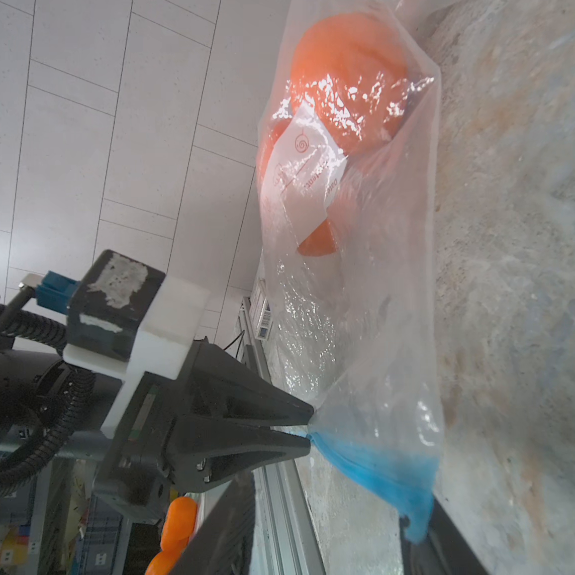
**Does the distance from the fingertips to the orange near column 348, row 71, in a straight line, come to at most 480 mm? (yes/no)**
yes

**From the gripper, is the white label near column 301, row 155 toward the right or left edge of the image?**
left

**moving the gripper 400 mm forward: do the fingertips end up past the white label? (yes/no)**
yes

